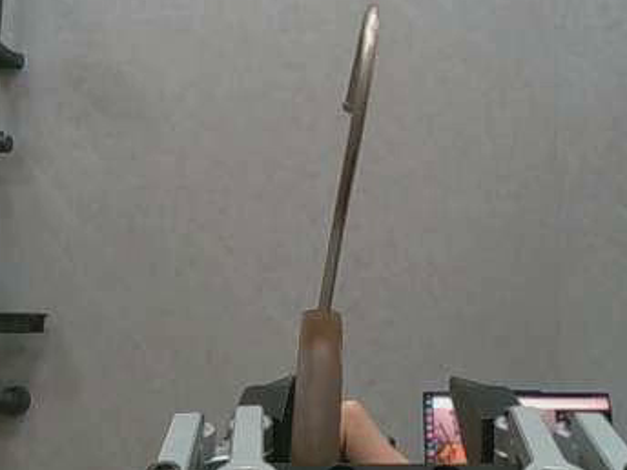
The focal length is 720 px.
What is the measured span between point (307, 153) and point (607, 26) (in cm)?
69.7

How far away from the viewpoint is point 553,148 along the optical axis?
1.475m

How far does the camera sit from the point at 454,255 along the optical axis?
1.464m

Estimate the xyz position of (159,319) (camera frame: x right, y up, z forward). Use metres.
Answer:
(-0.316, -0.175, 1.483)

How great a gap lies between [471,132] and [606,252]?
0.373m

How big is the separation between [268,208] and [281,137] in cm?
15.3

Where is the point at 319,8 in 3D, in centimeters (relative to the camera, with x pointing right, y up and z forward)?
(1.4, 48.7, 153.1)

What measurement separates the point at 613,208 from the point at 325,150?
61.1 centimetres

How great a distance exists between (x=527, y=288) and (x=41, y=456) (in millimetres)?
1051

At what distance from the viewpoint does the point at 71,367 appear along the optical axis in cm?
148.3

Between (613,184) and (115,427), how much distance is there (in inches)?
44.89

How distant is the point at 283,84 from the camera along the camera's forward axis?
1519mm

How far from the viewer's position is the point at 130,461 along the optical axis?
145.6 centimetres

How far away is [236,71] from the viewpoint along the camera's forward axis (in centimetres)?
152.7

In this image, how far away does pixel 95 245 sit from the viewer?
150.7 centimetres

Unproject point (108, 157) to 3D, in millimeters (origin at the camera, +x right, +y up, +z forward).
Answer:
(-432, 164, 1524)

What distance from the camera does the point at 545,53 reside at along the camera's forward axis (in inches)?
58.87

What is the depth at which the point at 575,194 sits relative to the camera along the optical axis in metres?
1.463
